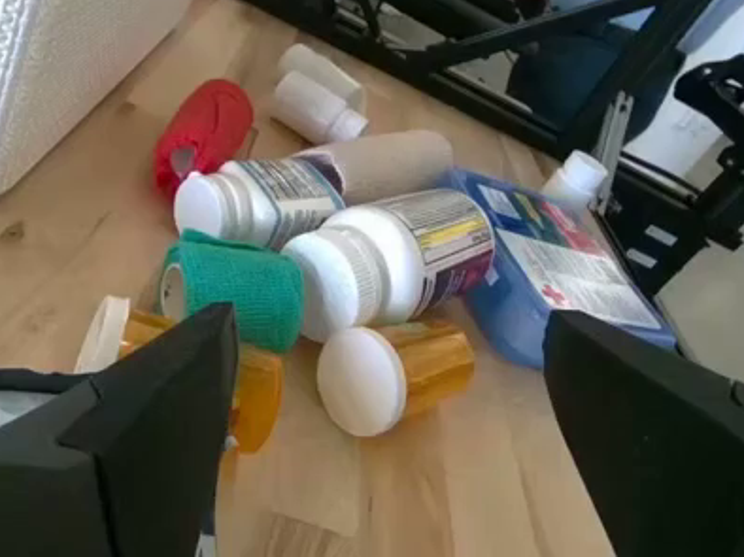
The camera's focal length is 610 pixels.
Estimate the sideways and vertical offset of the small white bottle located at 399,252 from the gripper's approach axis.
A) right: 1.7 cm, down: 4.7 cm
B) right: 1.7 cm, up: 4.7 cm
A) right: 1.7 cm, down: 4.7 cm
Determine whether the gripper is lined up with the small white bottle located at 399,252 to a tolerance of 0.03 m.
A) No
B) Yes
A) No
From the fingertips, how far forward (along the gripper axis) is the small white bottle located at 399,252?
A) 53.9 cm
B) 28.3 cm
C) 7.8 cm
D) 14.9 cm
D) 14.9 cm
